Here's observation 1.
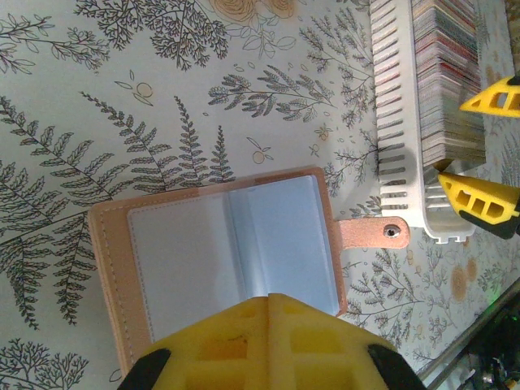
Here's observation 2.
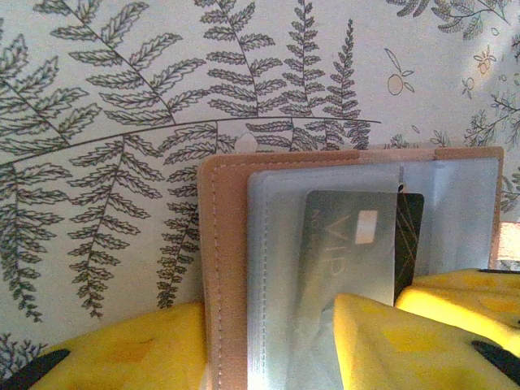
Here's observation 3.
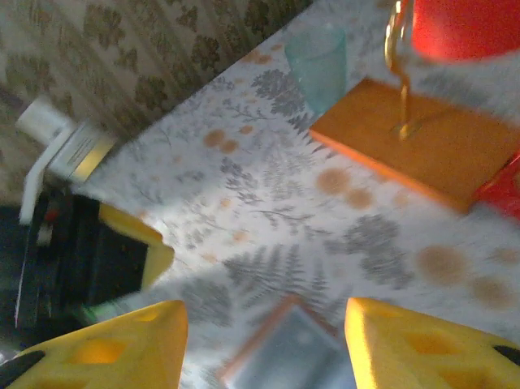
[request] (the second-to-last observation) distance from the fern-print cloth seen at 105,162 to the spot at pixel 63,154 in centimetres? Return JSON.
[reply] {"estimate_cm": 0.9}
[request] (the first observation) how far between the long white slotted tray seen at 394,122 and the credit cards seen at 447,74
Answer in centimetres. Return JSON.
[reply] {"estimate_cm": 4.9}
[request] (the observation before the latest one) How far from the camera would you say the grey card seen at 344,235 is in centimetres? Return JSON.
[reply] {"estimate_cm": 10.0}
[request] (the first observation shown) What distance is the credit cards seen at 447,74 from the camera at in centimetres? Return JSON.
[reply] {"estimate_cm": 23.6}
